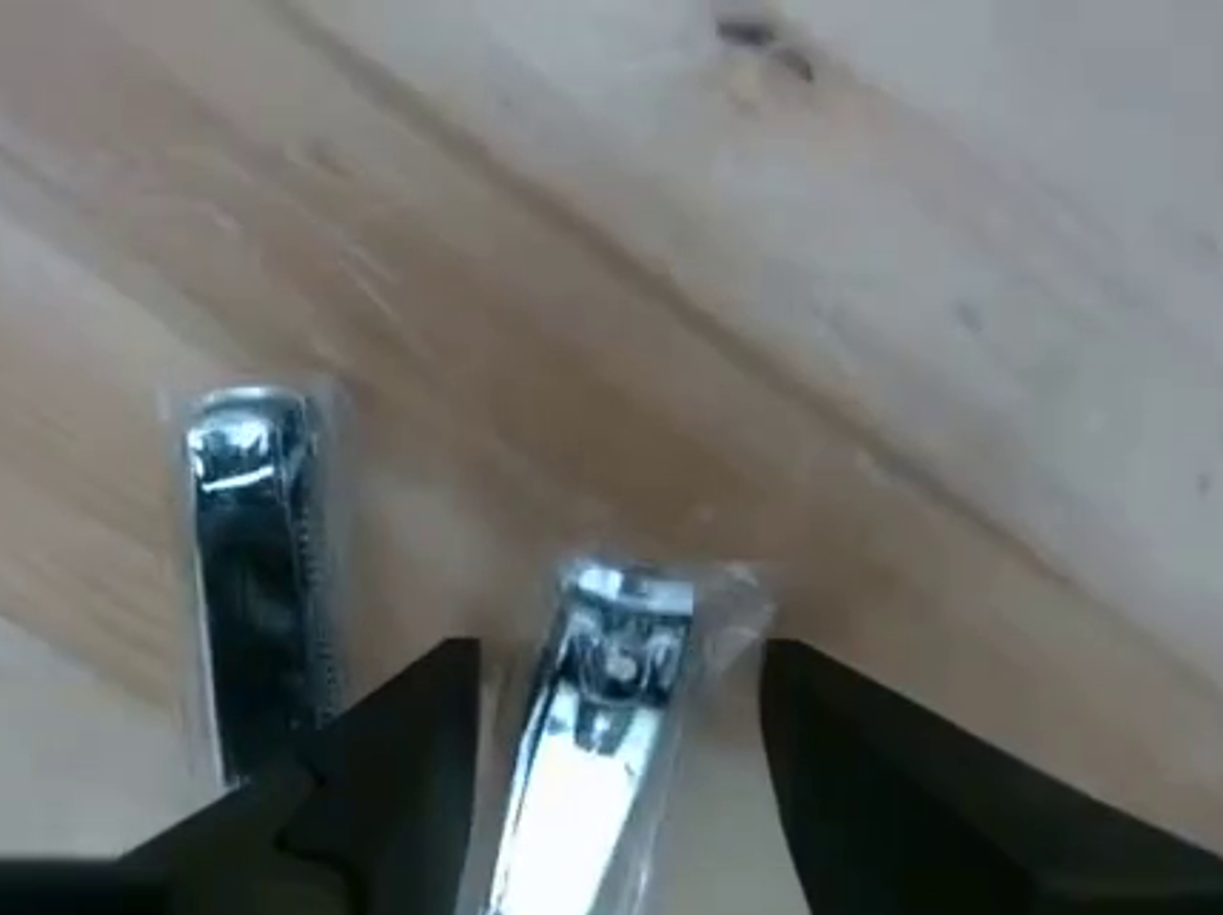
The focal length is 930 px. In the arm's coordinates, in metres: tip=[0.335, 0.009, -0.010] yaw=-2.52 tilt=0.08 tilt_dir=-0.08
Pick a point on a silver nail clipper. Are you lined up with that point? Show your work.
Silver nail clipper: at (591, 745)
Going straight down, the gripper lands at: (626, 675)
Error right in the image ~ -0.004 m
Error up in the image ~ -0.007 m
Image right, in the arm's axes = (cos(yaw), sin(yaw)) = (cos(-2.52), sin(-2.52)) = (-0.813, -0.582)
Image up, in the arm's axes = (-sin(yaw), cos(yaw)) = (0.582, -0.813)
Move = error right * image right + error up * image up = -0.004 * (-0.813, -0.582) + (-0.007) * (0.582, -0.813) = (-0.001, 0.008) m
Target = tip + move = (0.335, 0.009) + (-0.001, 0.008) = (0.334, 0.017) m
Length of the move = sqrt((-0.001)**2 + 0.008**2) = 0.008 m
Lined up (within 0.02 m)? 0.008 < 0.02, so yes
